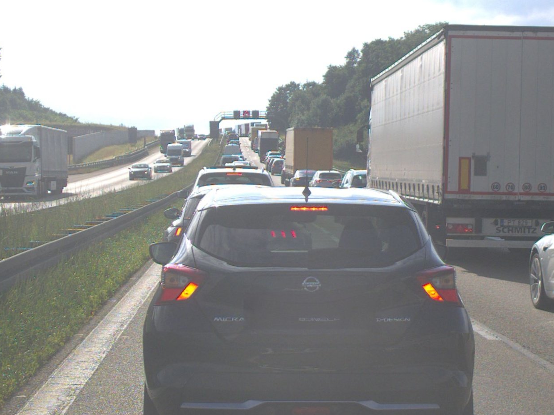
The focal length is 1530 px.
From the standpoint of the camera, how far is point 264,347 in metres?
7.45

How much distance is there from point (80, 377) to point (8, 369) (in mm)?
858

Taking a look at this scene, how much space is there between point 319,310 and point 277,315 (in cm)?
26

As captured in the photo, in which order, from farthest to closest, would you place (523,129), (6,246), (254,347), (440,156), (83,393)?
(440,156)
(523,129)
(6,246)
(83,393)
(254,347)

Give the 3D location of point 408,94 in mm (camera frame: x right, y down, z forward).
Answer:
(2818, -2425, 32843)

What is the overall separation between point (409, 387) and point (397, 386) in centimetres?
12

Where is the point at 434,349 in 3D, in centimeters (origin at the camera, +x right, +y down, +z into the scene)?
(77, 69, 747)

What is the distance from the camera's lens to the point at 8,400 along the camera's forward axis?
1038 centimetres

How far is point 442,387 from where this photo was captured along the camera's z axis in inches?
294

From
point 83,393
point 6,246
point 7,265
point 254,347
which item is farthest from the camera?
point 6,246

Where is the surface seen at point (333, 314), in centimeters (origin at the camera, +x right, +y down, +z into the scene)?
(27, 52, 746)

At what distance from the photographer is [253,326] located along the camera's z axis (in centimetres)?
742

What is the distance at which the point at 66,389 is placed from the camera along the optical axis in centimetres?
1092

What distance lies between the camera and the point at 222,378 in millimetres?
7447

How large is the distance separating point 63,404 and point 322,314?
322cm

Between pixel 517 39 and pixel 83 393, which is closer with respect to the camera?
pixel 83 393

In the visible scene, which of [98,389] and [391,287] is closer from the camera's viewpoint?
[391,287]

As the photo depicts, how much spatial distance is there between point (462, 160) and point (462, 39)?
1.96 meters

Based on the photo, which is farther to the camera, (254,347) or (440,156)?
(440,156)

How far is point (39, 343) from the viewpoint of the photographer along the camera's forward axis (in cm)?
1303

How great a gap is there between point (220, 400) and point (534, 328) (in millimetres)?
8809

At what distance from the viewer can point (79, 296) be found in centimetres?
1576

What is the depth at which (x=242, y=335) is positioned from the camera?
7.36m
